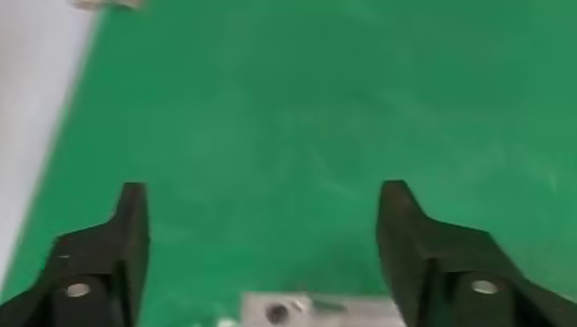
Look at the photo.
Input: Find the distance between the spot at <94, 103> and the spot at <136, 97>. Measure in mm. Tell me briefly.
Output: Looks like 22 mm.
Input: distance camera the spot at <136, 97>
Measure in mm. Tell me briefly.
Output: It's about 314 mm away.
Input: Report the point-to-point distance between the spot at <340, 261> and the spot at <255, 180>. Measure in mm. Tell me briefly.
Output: Roughly 54 mm in a straight line.
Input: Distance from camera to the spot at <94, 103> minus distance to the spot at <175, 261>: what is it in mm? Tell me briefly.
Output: I'd say 49 mm.
